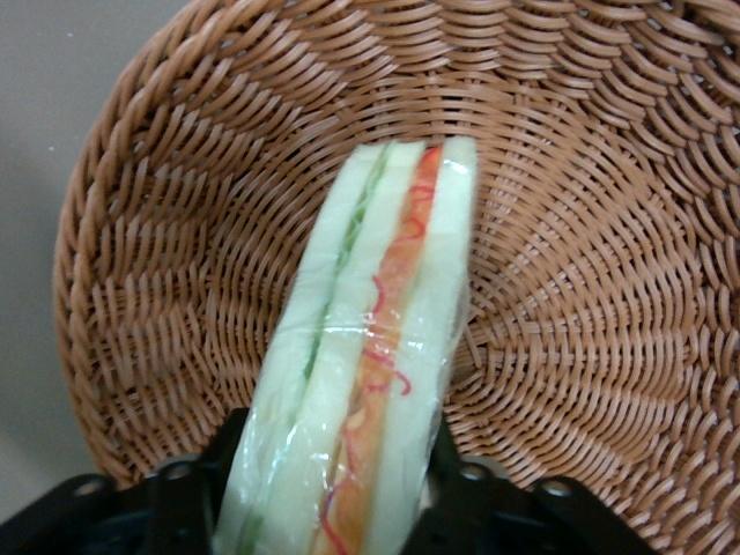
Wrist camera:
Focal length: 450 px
The basket seen at x=578, y=231 appears at a camera distance of 17.8 cm.
The point at x=186, y=357 appears at a camera distance of 20.7 cm.
The point at x=17, y=258 appears at a camera distance of 22.2 cm.
The point at x=411, y=372 appears at a camera distance of 12.7 cm.
The point at x=190, y=513 appears at a camera distance of 9.2 cm.
The point at x=143, y=354 appears at a camera distance of 19.1 cm.
The straight-line distance between the point at x=585, y=105 and the basket seen at x=578, y=231 is 4.7 cm.
